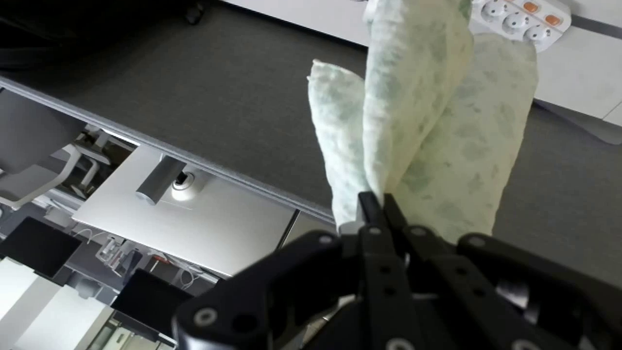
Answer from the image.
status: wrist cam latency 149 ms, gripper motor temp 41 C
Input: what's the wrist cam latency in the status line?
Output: The wrist cam latency is 149 ms.
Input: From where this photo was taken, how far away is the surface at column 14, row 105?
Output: I'd estimate 2.07 meters.
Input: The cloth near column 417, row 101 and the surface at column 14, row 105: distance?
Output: Roughly 2.64 meters.
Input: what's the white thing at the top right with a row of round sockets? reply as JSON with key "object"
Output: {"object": "power strip"}
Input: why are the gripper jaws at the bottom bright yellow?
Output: They aren't yellow, the gripper at the bottom is black.
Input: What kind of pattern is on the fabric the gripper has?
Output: It has a pale green, leaf-like print on a whitish background.
